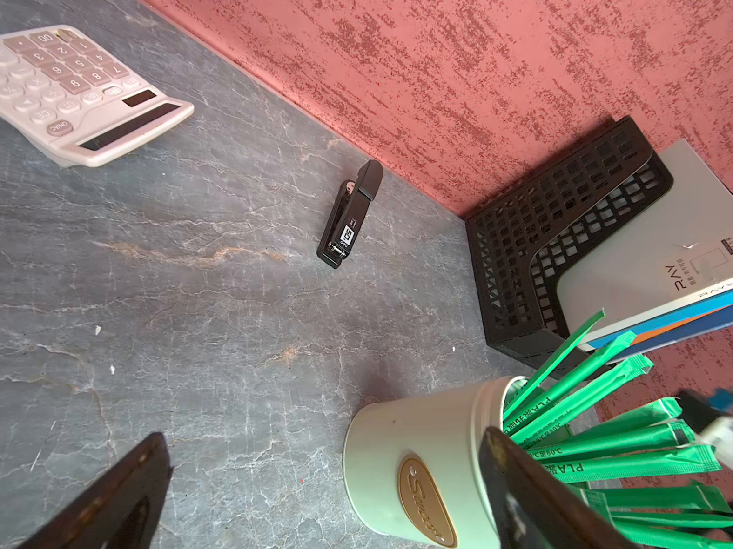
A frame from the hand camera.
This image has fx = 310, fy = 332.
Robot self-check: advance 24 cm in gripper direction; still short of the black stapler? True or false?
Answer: true
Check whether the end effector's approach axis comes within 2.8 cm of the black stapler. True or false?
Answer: false
